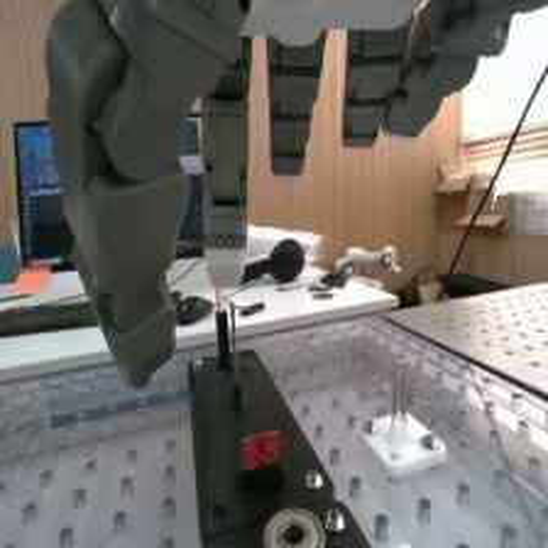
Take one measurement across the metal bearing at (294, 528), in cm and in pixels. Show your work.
Actual size ≈ 2.2 cm
Edge pixels: (265, 528), (321, 528)
Size in the image = 321 - 265 = 56 px
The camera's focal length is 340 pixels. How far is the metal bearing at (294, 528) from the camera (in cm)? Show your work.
Distance from the camera = focal length × actual size / size in the image = 340 × 2.2 / 56 = 13.4 cm
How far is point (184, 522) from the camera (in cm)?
16.9
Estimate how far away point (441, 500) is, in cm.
16.9
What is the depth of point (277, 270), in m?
0.999
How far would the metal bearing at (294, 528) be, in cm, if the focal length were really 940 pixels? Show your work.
Distance from the camera = focal length × actual size / size in the image = 940 × 2.2 / 56 = 36.9 cm
